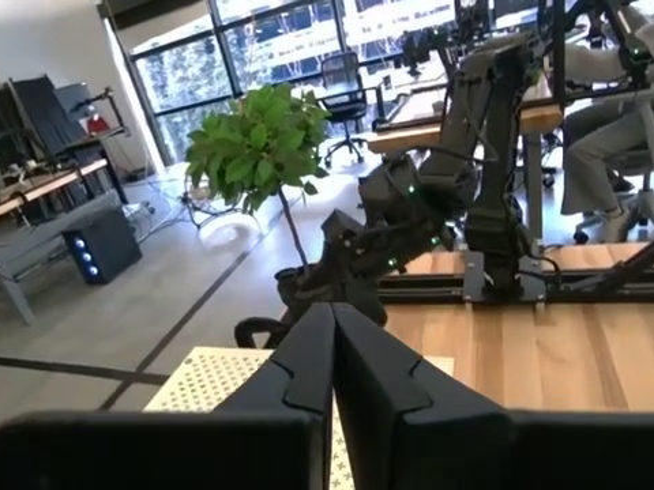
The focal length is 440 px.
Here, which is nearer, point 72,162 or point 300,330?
point 300,330

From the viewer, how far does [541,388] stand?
613 mm

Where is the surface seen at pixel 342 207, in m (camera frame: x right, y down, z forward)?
(0.135, -0.341, 4.059)

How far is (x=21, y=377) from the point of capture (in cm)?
259.2

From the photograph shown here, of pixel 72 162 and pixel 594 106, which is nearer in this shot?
pixel 594 106

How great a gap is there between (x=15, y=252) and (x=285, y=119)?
145.41 inches

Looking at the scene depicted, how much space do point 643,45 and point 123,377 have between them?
10.036 ft

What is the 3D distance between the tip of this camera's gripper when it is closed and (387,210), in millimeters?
455

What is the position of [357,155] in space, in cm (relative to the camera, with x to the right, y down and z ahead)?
(33.7, -101.0, 505.5)

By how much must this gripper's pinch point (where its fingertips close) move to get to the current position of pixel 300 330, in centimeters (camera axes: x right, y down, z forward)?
(-0.7, -0.4, -2.3)

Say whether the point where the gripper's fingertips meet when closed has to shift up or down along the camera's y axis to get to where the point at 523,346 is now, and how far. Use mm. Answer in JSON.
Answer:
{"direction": "down", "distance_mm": 135}

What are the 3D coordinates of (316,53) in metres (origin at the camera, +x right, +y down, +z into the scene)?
(-0.120, -2.110, 4.877)

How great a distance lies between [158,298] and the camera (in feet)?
10.726

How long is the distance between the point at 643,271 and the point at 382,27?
4.496m

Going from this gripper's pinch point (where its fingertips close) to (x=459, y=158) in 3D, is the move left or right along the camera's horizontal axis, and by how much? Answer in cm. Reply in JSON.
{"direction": "right", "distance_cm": 17.8}

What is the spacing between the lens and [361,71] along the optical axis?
4.820 metres

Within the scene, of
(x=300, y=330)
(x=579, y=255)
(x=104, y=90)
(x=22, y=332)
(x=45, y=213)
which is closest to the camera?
(x=300, y=330)

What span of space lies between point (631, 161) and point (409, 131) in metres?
1.113

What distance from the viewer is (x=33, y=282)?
13.688 feet

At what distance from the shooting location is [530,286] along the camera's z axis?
2.547 feet

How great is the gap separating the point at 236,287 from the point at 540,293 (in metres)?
2.632

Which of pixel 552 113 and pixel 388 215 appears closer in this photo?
pixel 388 215

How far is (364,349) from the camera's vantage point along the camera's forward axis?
0.263 ft

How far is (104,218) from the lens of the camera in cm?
383.1

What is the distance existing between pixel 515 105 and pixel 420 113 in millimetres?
2101

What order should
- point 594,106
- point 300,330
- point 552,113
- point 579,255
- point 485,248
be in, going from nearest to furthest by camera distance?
1. point 300,330
2. point 485,248
3. point 579,255
4. point 552,113
5. point 594,106

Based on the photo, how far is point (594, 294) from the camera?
2.461ft
